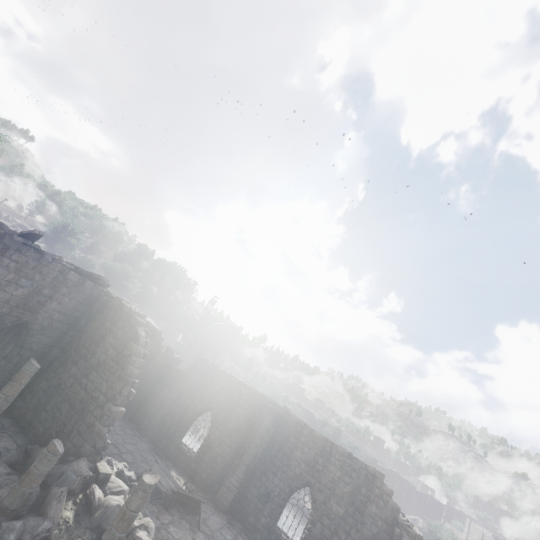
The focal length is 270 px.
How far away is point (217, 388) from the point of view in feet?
68.9

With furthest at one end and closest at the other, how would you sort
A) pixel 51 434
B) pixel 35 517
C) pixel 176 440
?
pixel 176 440 → pixel 51 434 → pixel 35 517

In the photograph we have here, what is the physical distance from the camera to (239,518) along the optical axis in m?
16.8

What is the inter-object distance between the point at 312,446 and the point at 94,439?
1301cm

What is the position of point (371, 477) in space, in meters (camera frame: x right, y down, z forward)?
(6.26, 12.81, 16.62)

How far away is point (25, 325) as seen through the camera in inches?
502

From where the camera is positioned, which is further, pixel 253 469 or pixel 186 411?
pixel 186 411

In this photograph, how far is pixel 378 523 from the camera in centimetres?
1559

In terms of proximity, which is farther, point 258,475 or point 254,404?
point 254,404

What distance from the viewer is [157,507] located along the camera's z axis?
13.2 m

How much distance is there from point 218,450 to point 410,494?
3391 inches

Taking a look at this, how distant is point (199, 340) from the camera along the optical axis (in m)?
48.9

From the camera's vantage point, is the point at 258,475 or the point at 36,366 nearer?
the point at 36,366

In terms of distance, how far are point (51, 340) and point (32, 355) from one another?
0.95m

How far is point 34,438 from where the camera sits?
1205 centimetres

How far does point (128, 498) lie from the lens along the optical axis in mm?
7848

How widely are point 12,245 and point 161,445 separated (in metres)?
16.5

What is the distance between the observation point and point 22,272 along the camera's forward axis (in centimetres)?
1177

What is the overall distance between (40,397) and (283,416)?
557 inches

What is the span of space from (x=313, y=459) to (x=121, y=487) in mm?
11668

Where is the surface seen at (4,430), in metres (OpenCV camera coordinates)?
(-11.55, 6.99, 11.75)

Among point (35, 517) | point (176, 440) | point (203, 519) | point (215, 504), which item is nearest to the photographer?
point (35, 517)

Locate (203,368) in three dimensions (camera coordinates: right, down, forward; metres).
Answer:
(-5.41, 8.03, 22.06)
